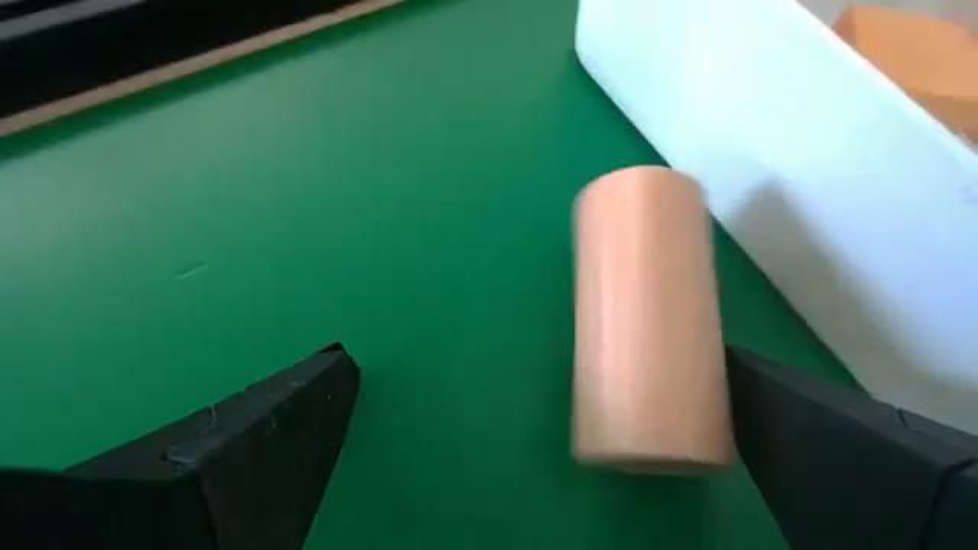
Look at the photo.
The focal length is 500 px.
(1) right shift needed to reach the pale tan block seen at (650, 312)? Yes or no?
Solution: yes
